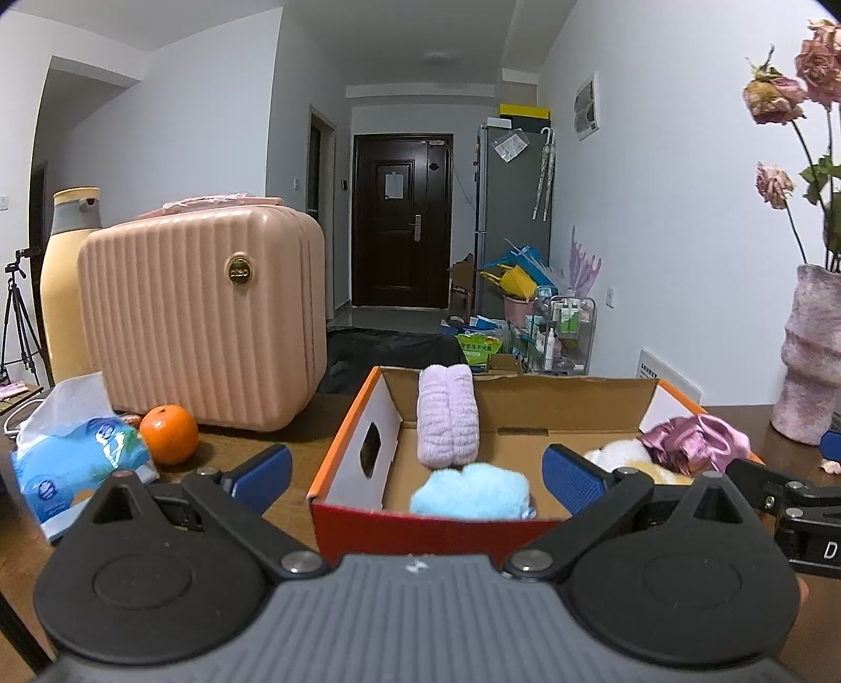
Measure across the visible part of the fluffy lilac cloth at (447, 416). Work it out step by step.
Actual size: about 5.4 cm
Edges: (417, 417), (478, 416)
Apparent size = sqrt((478 - 417)^2 + (417 - 416)^2) = 61 px
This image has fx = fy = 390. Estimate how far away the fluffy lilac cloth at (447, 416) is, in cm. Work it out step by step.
Depth = focal length * actual size / apparent size = 390 * 5.4 / 61 = 34.5 cm
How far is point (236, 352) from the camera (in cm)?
35.1
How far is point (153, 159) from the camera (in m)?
2.255
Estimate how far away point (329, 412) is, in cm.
45.9
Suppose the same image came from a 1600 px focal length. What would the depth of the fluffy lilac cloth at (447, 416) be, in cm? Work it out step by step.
Depth = focal length * actual size / apparent size = 1600 * 5.4 / 61 = 141.6 cm
